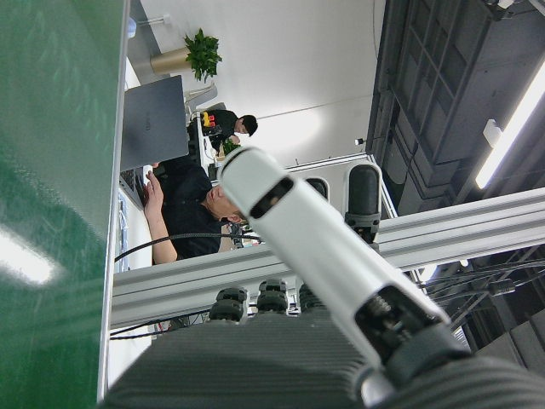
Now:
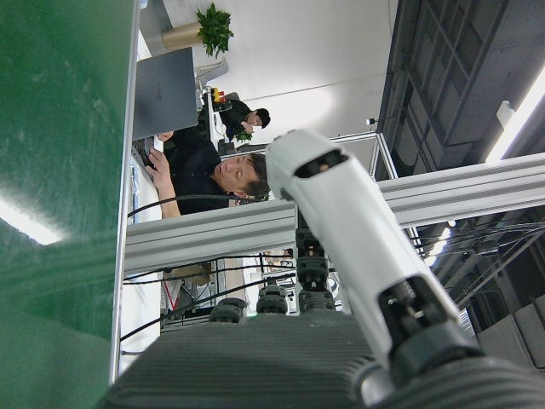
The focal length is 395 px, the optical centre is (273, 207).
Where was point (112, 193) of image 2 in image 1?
[95, 250]
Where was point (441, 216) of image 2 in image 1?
[450, 257]
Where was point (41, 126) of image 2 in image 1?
[10, 189]
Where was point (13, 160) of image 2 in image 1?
out of view
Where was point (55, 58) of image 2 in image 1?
[29, 108]
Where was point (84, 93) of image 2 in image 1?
[63, 142]
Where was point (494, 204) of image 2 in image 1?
[505, 242]
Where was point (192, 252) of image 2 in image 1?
[185, 303]
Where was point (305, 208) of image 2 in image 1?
moved
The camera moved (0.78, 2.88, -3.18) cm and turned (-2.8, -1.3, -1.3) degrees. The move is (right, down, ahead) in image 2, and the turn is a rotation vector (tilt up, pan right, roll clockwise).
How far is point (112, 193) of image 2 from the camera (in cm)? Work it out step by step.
Same point in image 1: (95, 250)
Lens distortion: small
With the camera's turn undone = (95, 250) rotated by (2.8, 1.3, 1.3) degrees = (106, 226)
Shift in y = 226 - 193 = 33 px
Pixels from centre = 226 - 207 = 19 px
Depth = (focal length * move down - pixels from centre * move ahead) / shift = (395 * 2.88 - 19 * (-3.18)) / 33 = (1137.6 - (-60.42)) / 33 = 1198.02 / 33 = 36.3 cm
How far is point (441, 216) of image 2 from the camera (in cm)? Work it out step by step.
Same point in image 1: (450, 257)
Lens distortion: small
With the camera's turn undone = (450, 257) rotated by (2.8, 1.3, 1.3) degrees = (459, 242)
Shift in y = 242 - 216 = 26 px
Pixels from centre = 242 - 207 = 35 px
Depth = (focal length * move down - pixels from centre * move ahead) / shift = (395 * 2.88 - 35 * (-3.18)) / 26 = (1137.6 - (-111.3)) / 26 = 1248.9 / 26 = 48.0 cm
